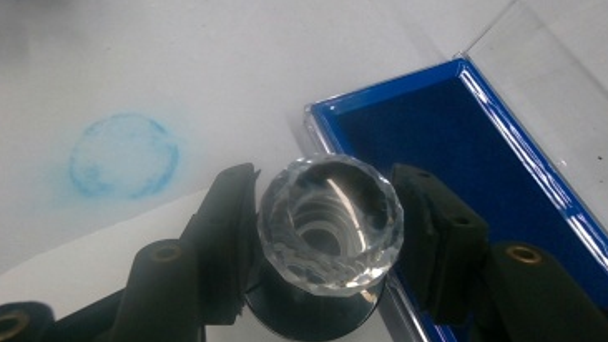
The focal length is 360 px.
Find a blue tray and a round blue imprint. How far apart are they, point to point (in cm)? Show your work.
Blue tray: at (429, 120), depth ≈ 16.2 cm
Round blue imprint: at (123, 161), depth ≈ 16.3 cm
Difference across the image ≈ 13.9 cm
Depth difference = 16.3 - 16.2 = 0.1 cm
Distance = sqrt(difference across the image^2 + depth difference^2) = sqrt(13.9^2 + 0.1^2) = 13.9 cm
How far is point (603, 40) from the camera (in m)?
0.21
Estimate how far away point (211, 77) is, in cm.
18.5
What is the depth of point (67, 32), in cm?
19.4
